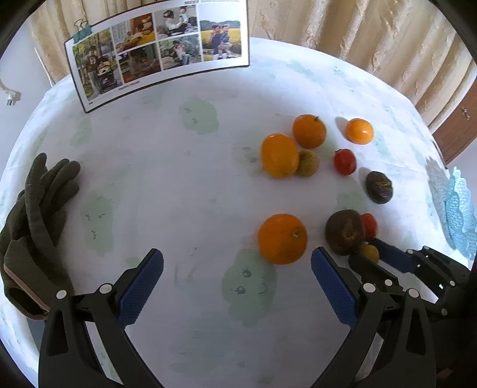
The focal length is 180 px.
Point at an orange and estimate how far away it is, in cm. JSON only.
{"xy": [282, 239], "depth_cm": 12.1}
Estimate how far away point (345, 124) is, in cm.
22.2
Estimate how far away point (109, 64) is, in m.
0.168
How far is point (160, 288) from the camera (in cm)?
12.8
